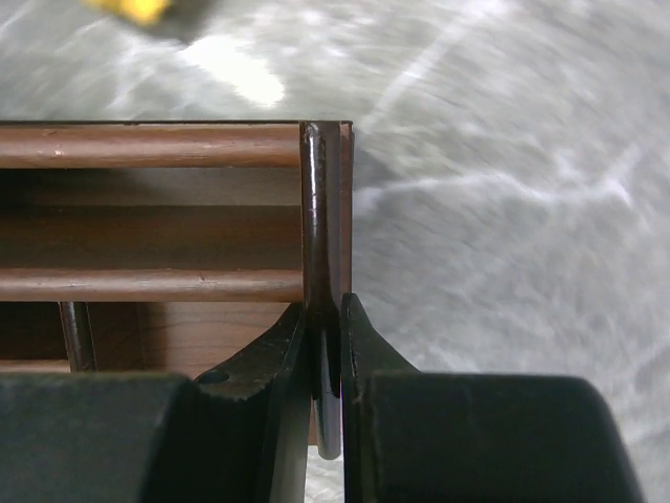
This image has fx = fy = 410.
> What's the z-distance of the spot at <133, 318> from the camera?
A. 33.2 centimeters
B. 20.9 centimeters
B
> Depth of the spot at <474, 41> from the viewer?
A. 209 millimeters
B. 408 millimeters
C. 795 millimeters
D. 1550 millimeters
A
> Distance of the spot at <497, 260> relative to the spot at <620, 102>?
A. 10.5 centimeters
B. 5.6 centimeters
A
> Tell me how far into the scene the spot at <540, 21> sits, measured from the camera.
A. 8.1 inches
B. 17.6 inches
A
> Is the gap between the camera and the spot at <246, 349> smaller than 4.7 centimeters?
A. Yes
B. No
B
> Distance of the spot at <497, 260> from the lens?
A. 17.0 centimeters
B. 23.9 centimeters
B
